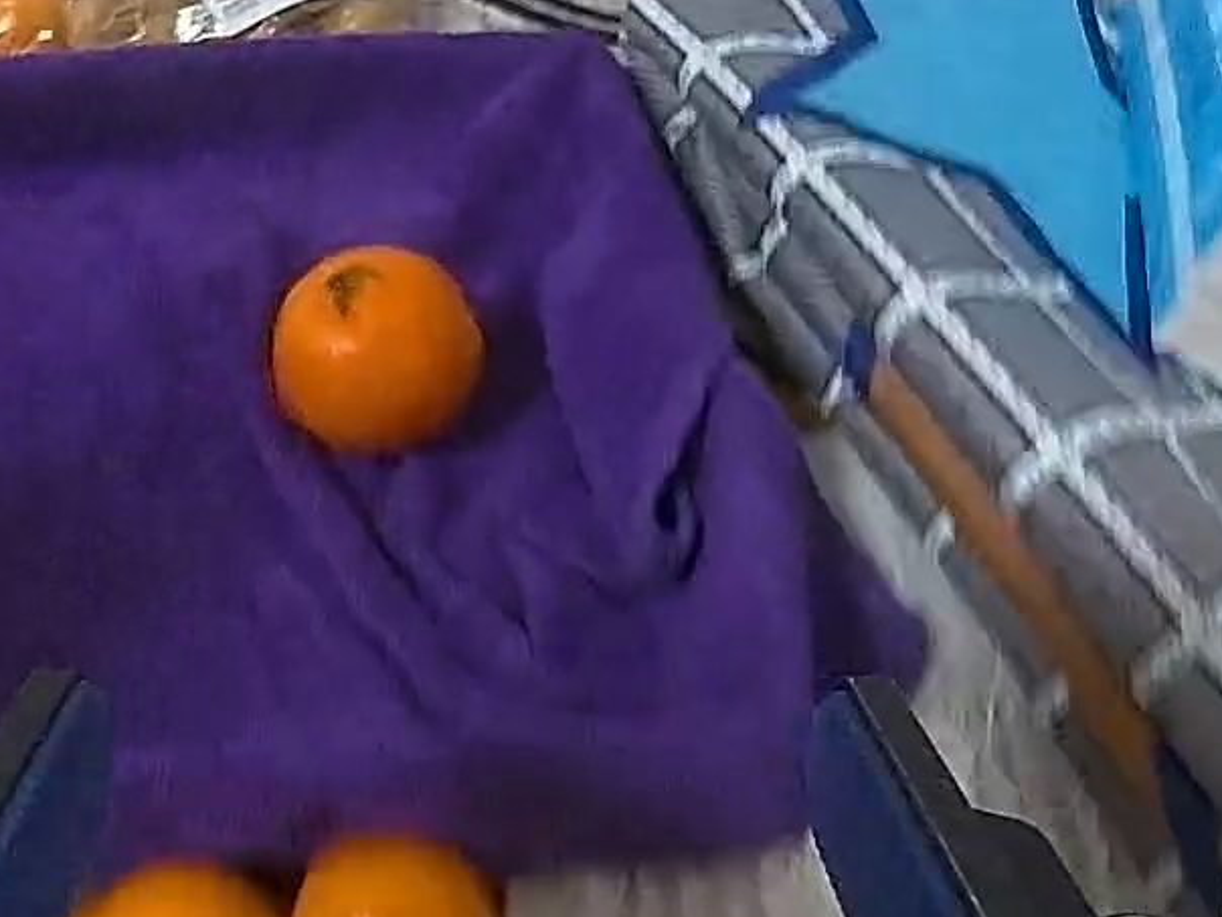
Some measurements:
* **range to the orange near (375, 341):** 24 centimeters.
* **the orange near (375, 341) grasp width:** 4 centimeters.
